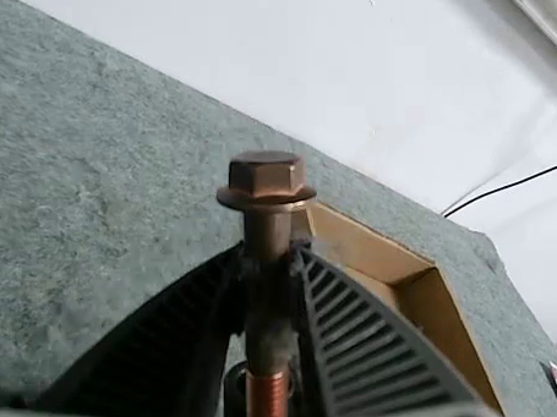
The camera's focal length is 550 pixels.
Question: Calculate the distance from the white wall at (245,0) to the spot at (274,121). In cm, please. Digits only.
Answer: 13.5

Question: How much farther from the camera is the spot at (407,32) than the spot at (348,290) (cm)? Digits only.
Answer: 40.7

Question: What's the z-distance of the white wall at (245,0) from the camera (cm)? Digits only.
Answer: 45.2

